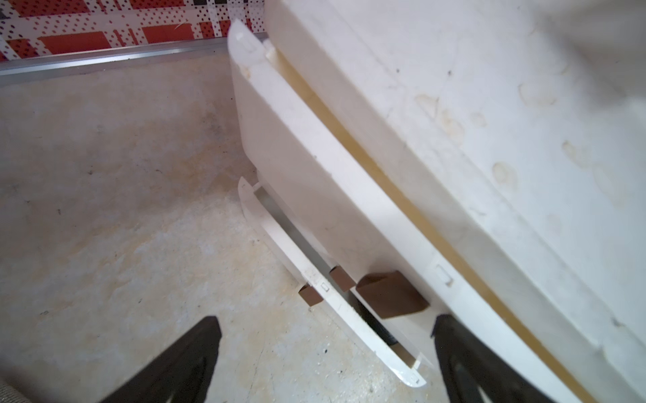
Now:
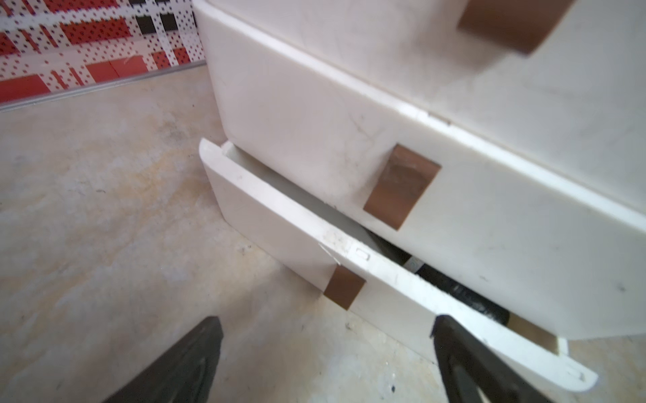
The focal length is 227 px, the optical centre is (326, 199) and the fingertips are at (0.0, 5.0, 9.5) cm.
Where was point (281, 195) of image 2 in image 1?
[286, 236]
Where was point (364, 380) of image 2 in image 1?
[310, 342]
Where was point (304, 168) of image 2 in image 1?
[303, 229]
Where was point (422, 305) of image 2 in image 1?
[348, 325]
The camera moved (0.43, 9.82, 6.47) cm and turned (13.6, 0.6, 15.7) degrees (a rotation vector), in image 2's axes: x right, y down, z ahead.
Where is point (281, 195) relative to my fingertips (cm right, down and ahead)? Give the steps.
Same point in image 1: (286, 236)
Lens distortion: small
Corrected for the turn = (286, 236) rotated by (-13.6, -0.6, -15.7) degrees = (301, 305)
Shift in y = 305 - 195 = 110 px
Pixels from centre = 305 - 199 = 106 px
Depth = (focal length · move down - pixels from centre · move ahead) / shift = (227 · 9.82 - 106 · 6.47) / 110 = (2229.14 - 685.82) / 110 = 1543.32 / 110 = 14.0 cm
Right of the camera = (x - centre x) · depth / focal length = (281 - 326) · 14.0 / 227 = -2.8 cm
Down from the camera = (y - centre y) · depth / focal length = (195 - 199) · 14.0 / 227 = -0.2 cm
Offset = (right, down, depth) - fingertips = (-2.8, -0.2, 14.0) - (0.0, 5.0, 9.5) = (-2.8, -5.2, 4.5) cm
Is that point where the fingertips would close? no
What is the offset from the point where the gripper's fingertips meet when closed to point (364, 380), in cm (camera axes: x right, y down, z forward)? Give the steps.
Same point in image 1: (310, 342)
Lens distortion: small, but non-square pixels can throw off triangulation
Depth by eye ≈ 16.3 cm
Right of the camera ≈ 2.7 cm
Down from the camera ≈ 12.2 cm
Offset = (right, down, depth) - fingertips = (2.7, 12.2, 16.3) - (0.0, 5.0, 9.5) = (2.7, 7.2, 6.8) cm
Is that point where the fingertips would close? no
